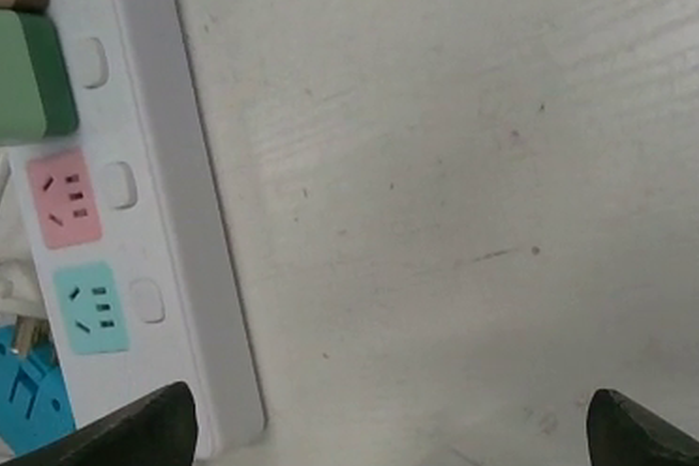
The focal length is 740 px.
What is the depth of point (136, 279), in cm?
26.3
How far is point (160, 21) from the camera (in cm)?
25.3
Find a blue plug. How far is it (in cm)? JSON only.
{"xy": [21, 399], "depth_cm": 33.8}
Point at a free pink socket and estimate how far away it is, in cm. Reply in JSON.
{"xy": [59, 181], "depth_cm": 27.0}
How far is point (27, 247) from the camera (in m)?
0.335
